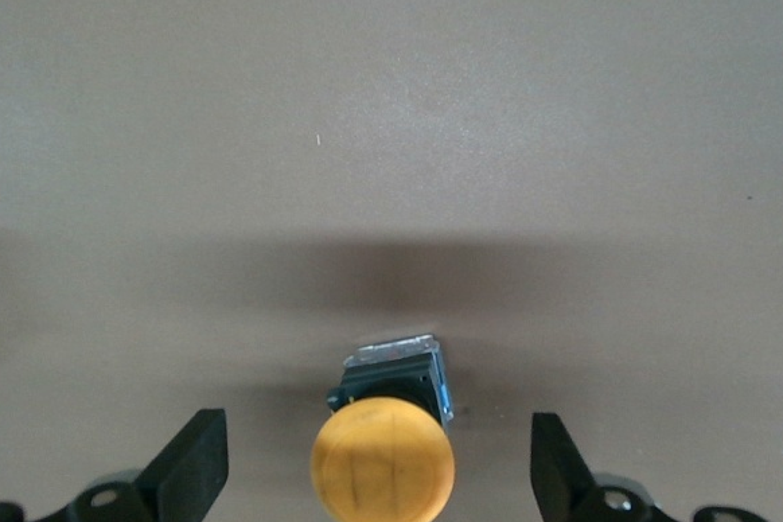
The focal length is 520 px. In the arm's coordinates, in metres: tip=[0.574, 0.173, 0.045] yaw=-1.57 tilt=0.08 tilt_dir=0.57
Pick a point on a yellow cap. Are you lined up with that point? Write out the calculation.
Yellow cap: at (381, 456)
Going straight down, the gripper lands at: (384, 425)
Offset right in the picture ≈ 0.003 m
Offset up in the picture ≈ 0.005 m (measured in the arm's xy plane; from this camera angle, the point appears below the landing spot)
Picture right, in the arm's axes = (cos(yaw), sin(yaw)) = (cos(-1.57), sin(-1.57)) = (0.001, -1.000)
Picture up, in the arm's axes = (-sin(yaw), cos(yaw)) = (1.000, 0.001)
Move = offset right × picture right + offset up × picture up = 0.003 × (0.001, -1.000) + 0.005 × (1.000, 0.001) = (0.005, -0.003) m
New position = tip + move = (0.574, 0.173) + (0.005, -0.003) = (0.579, 0.170) m
Distance to move = √(0.005² + (-0.003)²) = 0.006 m
Lined up (within 0.02 m)? 0.006 < 0.02, so yes
